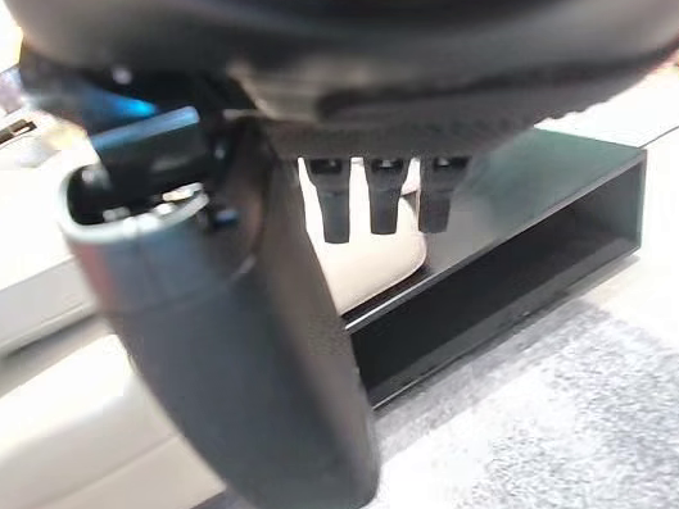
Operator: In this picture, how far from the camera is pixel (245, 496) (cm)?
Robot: 8.2 cm.
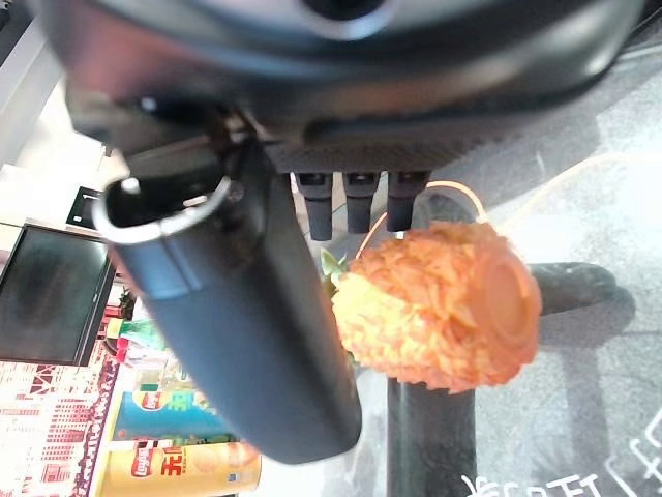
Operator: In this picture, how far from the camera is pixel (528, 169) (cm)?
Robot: 22.5 cm.
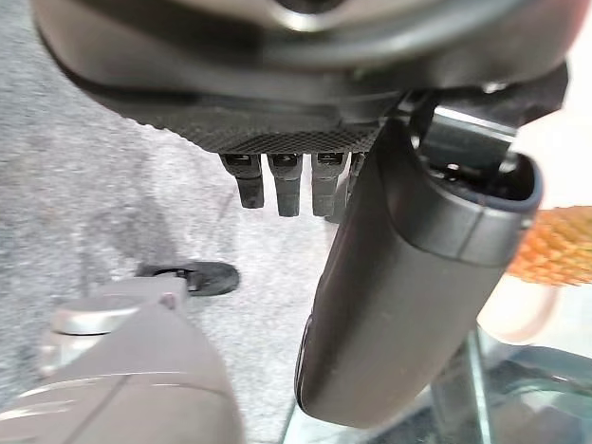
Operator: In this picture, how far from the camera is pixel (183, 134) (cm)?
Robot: 7.1 cm.
